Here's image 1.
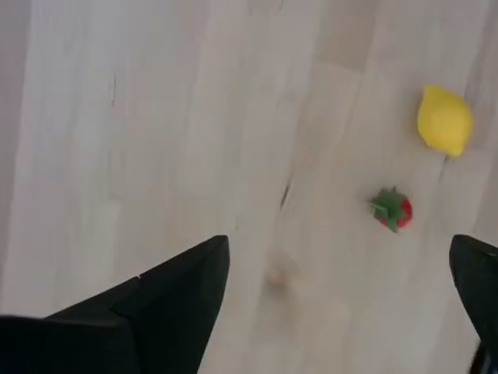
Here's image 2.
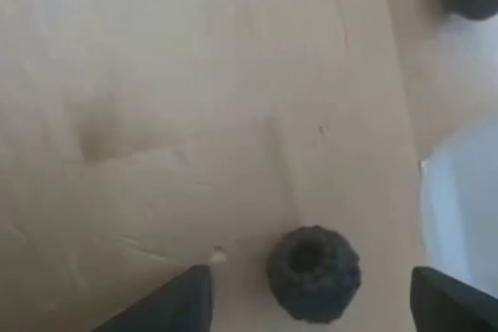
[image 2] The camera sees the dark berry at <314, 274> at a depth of 110 mm.
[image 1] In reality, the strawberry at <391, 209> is 39 mm wide.
